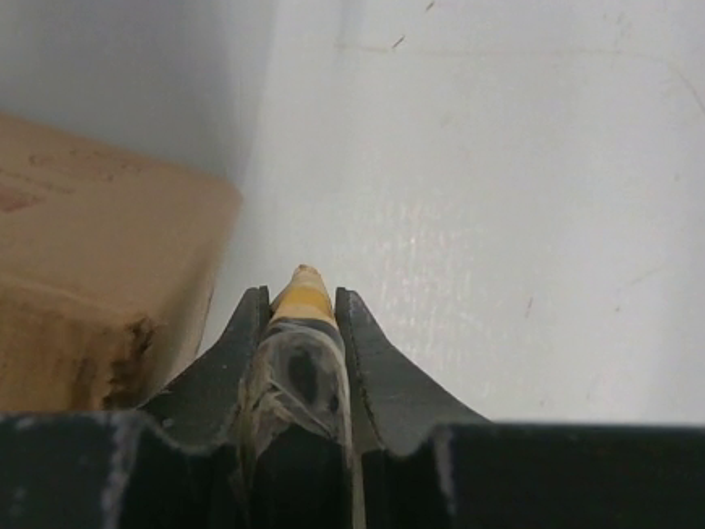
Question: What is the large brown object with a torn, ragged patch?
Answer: It is a cardboard box.

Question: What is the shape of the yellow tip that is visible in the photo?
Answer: Tapered to a blunt point

Question: need distance the spot at (305, 310) to point (692, 330)
Round it. Write numbers in words.
Answer: Twenty-four centimetres.

Question: What distance is point (255, 190) from the camera at? Round it. Write numbers in words.
Answer: Twenty-six centimetres.

Question: What is the depth value of point (692, 330)? Round it. Write numbers in words.
Answer: Thirty centimetres.

Question: What distance separates the spot at (305, 310) from the camera? Round it. Write numbers in words.
Answer: Twelve centimetres.

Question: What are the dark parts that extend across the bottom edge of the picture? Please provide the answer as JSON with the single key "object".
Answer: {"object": "gripper jaws"}

